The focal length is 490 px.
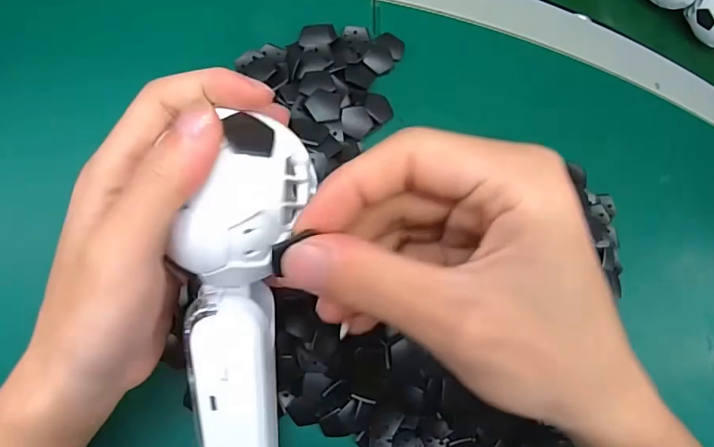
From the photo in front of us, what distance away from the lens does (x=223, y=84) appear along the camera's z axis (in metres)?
0.150

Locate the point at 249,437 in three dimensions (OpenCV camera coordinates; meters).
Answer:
(-0.041, 0.085, 0.177)

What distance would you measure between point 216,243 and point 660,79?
1.179 ft

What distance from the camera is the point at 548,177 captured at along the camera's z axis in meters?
0.125

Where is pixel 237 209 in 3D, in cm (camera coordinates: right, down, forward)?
(-3.6, -0.4, 14.4)

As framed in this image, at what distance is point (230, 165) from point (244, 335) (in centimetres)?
6.1

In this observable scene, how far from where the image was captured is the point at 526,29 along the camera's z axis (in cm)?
30.5

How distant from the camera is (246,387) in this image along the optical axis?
170 millimetres

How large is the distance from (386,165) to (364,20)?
0.611 ft

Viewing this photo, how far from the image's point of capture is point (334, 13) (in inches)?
11.00

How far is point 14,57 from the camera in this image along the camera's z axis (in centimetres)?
24.4

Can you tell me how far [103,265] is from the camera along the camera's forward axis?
0.124m

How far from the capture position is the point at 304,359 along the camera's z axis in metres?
0.230

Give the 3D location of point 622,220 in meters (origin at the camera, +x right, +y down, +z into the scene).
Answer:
(0.177, -0.007, 0.288)

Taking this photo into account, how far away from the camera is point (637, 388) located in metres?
0.136
